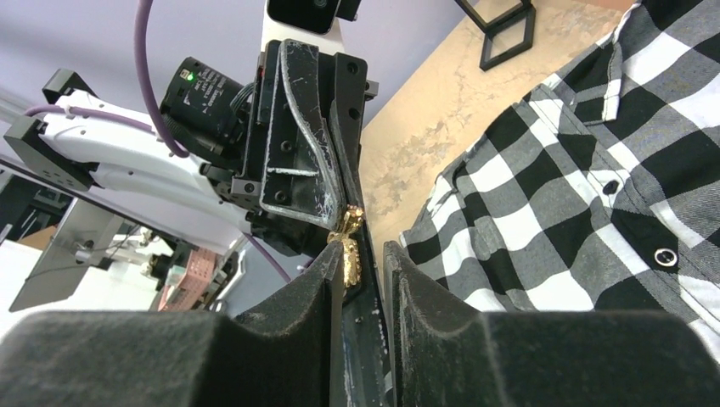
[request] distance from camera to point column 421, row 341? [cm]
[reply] About 5.8 centimetres from the camera.
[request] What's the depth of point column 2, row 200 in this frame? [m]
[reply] It's about 0.984 metres away.
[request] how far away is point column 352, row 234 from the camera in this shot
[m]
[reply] About 0.160 metres from the camera.
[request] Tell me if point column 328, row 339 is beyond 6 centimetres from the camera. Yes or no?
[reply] Yes
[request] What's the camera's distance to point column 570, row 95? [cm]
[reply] 35.7 centimetres, roughly.
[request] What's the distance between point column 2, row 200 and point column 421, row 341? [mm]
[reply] Approximately 1359 millimetres.
